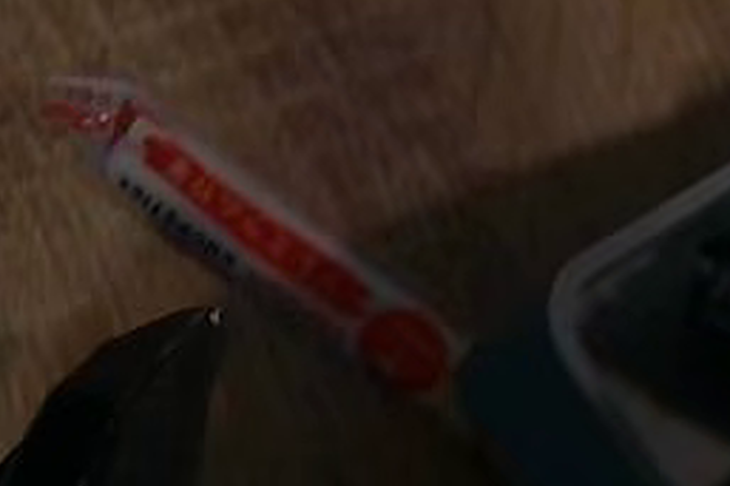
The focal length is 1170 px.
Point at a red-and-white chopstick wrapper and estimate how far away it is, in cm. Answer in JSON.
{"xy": [203, 203], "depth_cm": 14.7}
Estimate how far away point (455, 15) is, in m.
0.163
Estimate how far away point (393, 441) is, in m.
0.142
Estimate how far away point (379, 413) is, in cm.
14.3
